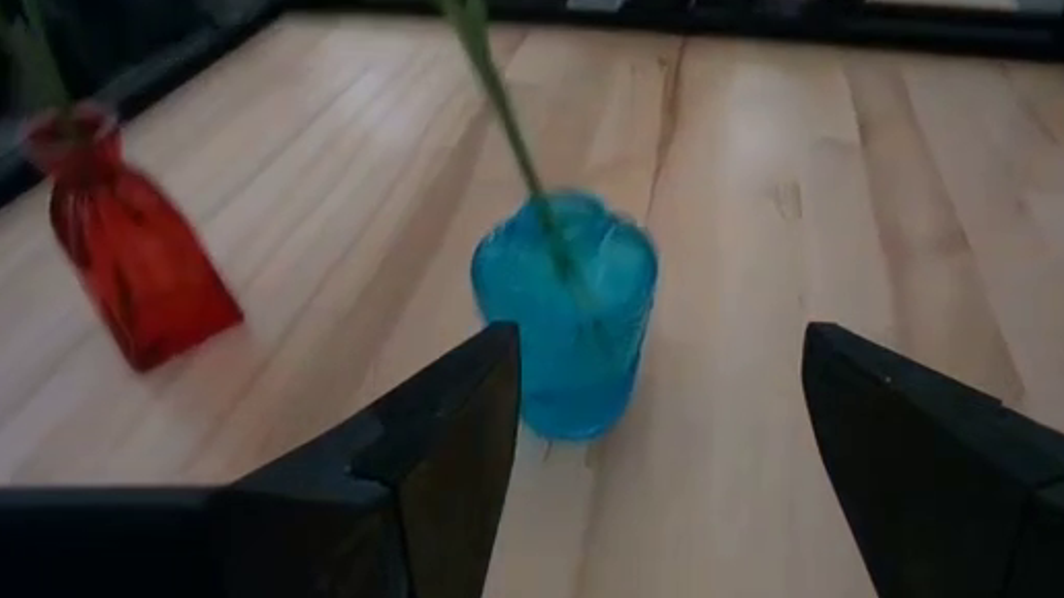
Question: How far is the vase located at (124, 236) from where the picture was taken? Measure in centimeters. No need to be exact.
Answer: 28 cm from the camera.

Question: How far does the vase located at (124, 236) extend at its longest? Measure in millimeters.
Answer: Approximately 115 mm.

